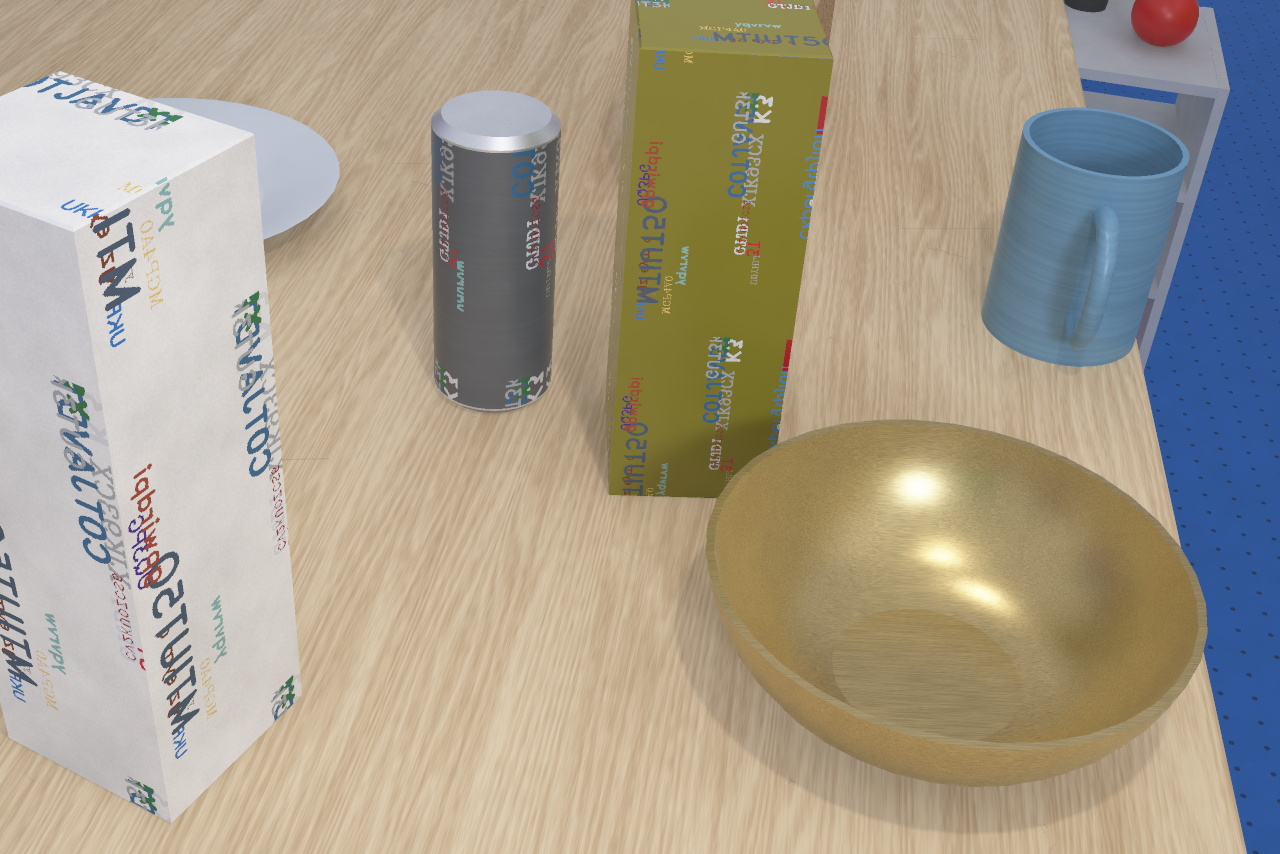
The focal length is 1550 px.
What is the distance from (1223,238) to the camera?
287.6 centimetres

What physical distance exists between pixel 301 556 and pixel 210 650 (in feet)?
0.405

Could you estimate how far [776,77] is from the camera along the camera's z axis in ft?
1.781

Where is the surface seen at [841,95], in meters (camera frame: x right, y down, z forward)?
(0.131, -0.215, 1.006)

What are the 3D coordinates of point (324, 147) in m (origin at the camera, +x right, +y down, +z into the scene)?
(-0.174, -0.154, 0.854)

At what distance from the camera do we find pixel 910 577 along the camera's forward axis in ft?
1.995

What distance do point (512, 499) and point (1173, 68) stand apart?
136.9 cm

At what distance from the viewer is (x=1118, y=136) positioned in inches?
29.96

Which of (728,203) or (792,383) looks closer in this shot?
(728,203)

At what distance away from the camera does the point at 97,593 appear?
0.448 metres

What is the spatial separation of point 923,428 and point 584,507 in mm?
142

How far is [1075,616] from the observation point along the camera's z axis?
58.2cm

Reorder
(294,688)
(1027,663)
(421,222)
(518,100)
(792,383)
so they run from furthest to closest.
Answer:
(421,222) > (792,383) > (518,100) > (1027,663) > (294,688)

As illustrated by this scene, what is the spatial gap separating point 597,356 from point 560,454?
0.264 ft

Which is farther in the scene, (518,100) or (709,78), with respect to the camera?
(518,100)

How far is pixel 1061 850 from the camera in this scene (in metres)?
0.512

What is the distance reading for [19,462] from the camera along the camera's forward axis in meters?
0.433
